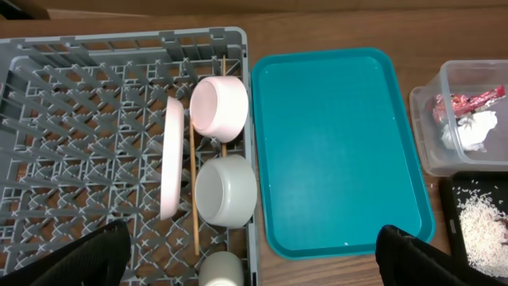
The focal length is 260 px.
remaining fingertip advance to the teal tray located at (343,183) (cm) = 33.8
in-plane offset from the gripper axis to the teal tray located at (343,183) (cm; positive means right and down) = [+16.9, +21.3]
